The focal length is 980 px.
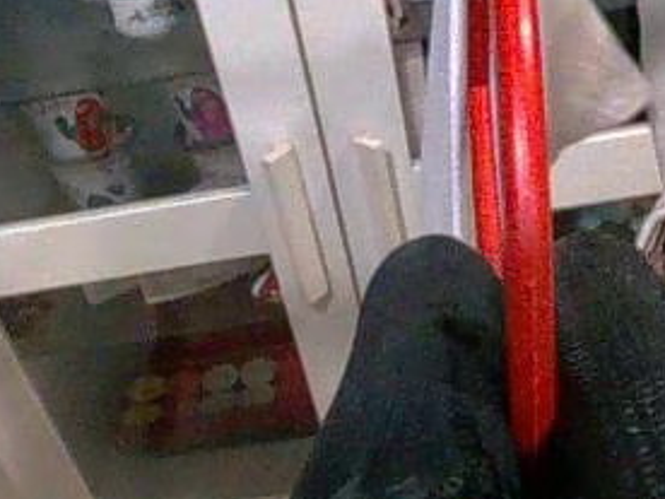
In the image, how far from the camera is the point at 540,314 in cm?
7.2

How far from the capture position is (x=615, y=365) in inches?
2.70

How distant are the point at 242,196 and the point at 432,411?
71.1cm

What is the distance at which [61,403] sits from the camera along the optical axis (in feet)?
2.973

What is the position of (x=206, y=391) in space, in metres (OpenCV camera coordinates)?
(-0.118, 0.135, 0.957)

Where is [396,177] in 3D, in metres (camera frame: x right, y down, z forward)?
(0.050, -0.055, 0.745)

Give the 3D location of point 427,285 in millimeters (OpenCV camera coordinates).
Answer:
(8, 3, 80)

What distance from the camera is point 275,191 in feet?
2.470

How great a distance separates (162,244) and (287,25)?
0.735 ft

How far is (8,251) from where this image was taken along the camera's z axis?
2.642 ft

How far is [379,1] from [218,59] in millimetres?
120

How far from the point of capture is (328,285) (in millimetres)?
810

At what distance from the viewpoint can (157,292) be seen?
0.850m

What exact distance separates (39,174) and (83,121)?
2.49 inches

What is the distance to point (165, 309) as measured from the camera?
86.9 cm

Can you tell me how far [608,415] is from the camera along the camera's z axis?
0.066 m

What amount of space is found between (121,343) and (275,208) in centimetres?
21.3
